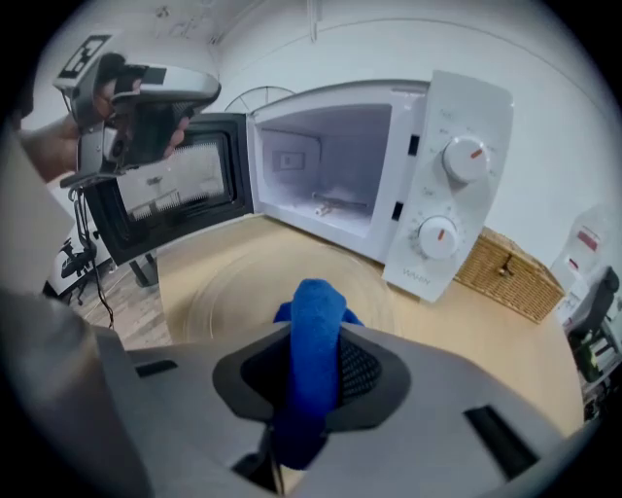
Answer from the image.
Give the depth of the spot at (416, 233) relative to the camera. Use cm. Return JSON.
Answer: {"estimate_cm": 14.1}
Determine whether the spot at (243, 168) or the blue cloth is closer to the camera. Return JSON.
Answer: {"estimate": "blue cloth"}
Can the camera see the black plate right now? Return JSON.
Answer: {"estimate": false}
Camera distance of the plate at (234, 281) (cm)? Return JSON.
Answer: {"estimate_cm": 19.4}
